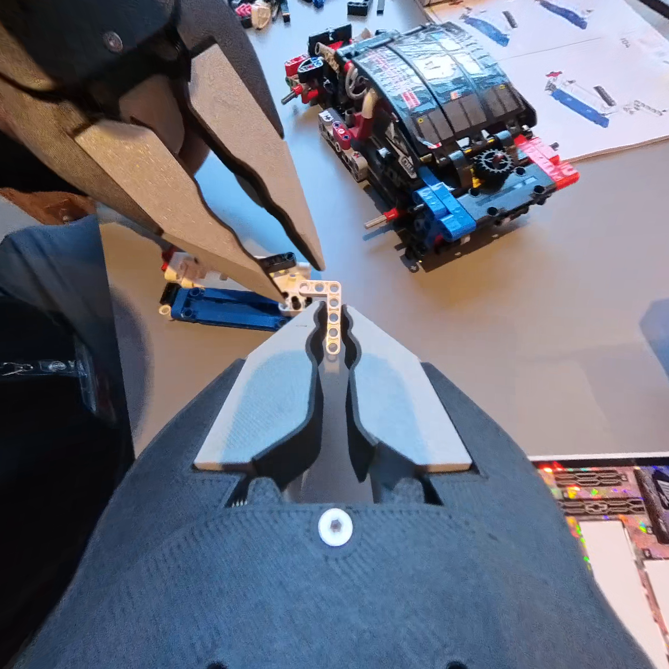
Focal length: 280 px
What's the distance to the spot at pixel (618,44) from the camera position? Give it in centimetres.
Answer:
26.9
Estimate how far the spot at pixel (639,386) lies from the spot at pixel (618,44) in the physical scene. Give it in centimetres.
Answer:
33.8
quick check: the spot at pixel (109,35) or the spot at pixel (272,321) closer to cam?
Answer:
spot at pixel (109,35)
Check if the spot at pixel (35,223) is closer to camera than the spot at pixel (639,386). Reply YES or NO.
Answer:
NO
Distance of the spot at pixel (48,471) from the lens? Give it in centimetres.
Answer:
19.3
